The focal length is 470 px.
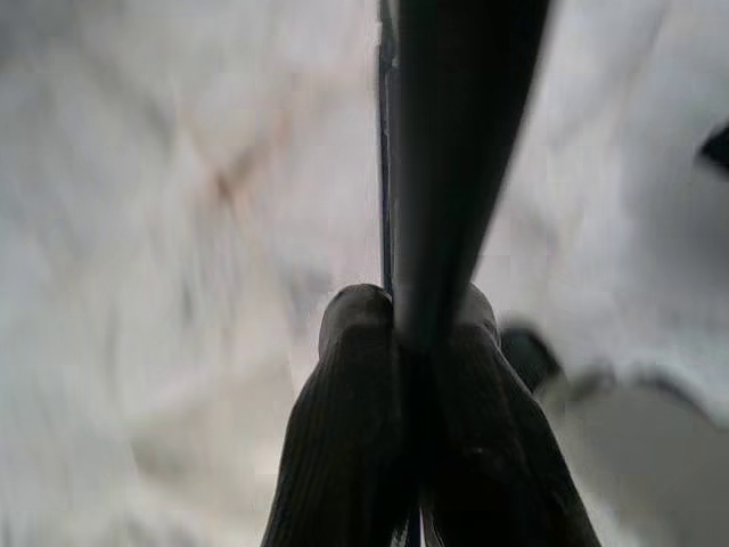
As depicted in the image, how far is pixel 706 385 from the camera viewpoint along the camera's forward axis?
1.804 ft

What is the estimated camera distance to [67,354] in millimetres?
830

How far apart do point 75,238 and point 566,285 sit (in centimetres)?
82.1

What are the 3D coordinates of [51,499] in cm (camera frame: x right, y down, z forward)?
(-57.7, 41.5, 84.6)

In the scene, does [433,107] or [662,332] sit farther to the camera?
[662,332]

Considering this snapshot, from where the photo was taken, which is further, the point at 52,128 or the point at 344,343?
the point at 52,128

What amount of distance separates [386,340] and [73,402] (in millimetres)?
953

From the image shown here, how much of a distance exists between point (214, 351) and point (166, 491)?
27.0 centimetres

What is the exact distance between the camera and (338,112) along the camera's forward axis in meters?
0.693

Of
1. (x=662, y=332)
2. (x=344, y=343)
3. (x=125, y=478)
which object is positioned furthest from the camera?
(x=125, y=478)

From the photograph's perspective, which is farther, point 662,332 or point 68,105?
point 68,105

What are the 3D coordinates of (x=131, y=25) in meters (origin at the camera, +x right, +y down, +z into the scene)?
(-0.410, -0.435, 0.803)

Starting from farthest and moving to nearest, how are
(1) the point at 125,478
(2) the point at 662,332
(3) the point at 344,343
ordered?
(1) the point at 125,478, (2) the point at 662,332, (3) the point at 344,343

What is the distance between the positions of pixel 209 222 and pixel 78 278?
11.18 inches

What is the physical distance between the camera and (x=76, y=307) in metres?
0.825

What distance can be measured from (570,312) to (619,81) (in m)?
0.311

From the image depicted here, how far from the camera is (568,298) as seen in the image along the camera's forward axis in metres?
0.606

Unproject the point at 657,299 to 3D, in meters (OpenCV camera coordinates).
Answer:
(0.369, 0.032, 0.578)

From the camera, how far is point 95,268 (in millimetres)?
817

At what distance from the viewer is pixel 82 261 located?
32.39 inches

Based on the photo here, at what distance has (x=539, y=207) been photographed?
618mm

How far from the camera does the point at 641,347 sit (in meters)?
0.580

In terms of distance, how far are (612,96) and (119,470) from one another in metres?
0.980
